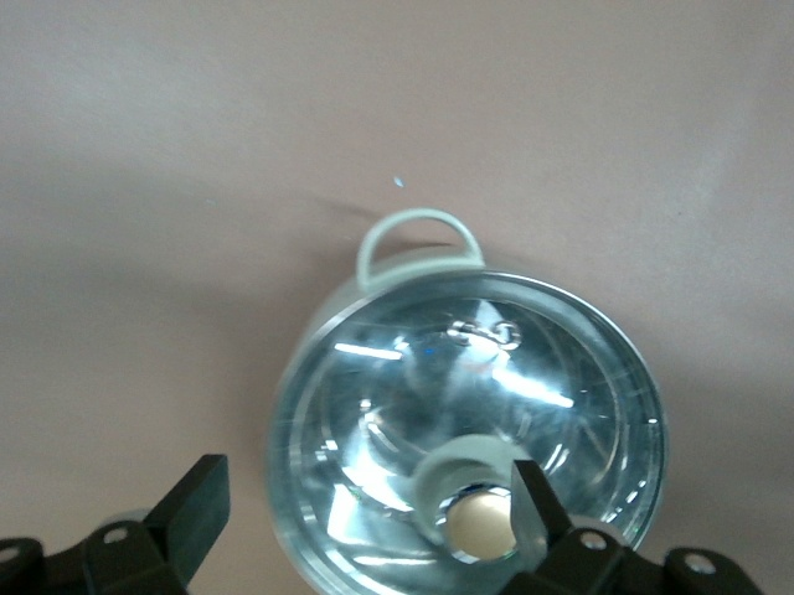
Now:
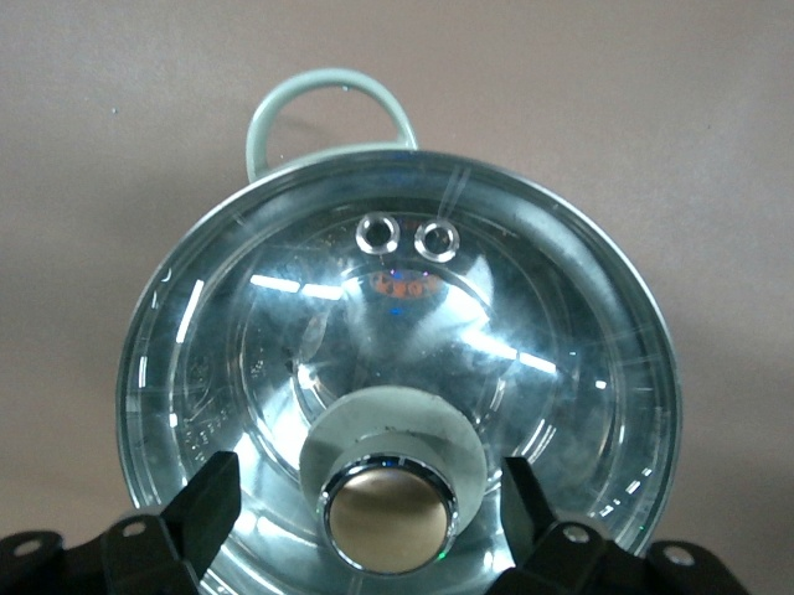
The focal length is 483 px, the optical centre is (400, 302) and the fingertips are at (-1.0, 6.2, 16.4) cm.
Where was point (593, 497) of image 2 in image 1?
[604, 507]
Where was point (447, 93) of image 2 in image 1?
[480, 189]
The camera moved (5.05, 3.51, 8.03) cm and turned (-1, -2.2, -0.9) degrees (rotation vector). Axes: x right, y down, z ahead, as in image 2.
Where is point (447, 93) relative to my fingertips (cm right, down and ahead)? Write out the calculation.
Same point in image 1: (480, 189)
Lens distortion: small
Without the rotation = (480, 189) rotated by (1, 2.2, 0.9) degrees = (501, 181)
Disparity in y = 181 - 93 = 88 px
Pixels from centre = 181 - 302 = -121 px
Depth = (focal length * move down - pixels from centre * move ahead) / disparity = (483 * 3.51 - (-121) * 8.03) / 88 = (1695.33 - (-971.63)) / 88 = 2666.96 / 88 = 30.3 cm
Right of the camera = (x - centre x) * depth / focal length = (447 - 400) * 30.3 / 483 = 2.9 cm
Down from the camera = (y - centre y) * depth / focal length = (93 - 302) * 30.3 / 483 = -13.1 cm
From the fingertips = (right, down, depth) - fingertips = (2.9, -13.1, 30.3) - (-1.0, 6.2, 16.4) = (3.9, -19.3, 13.9) cm
Between the fingers? no
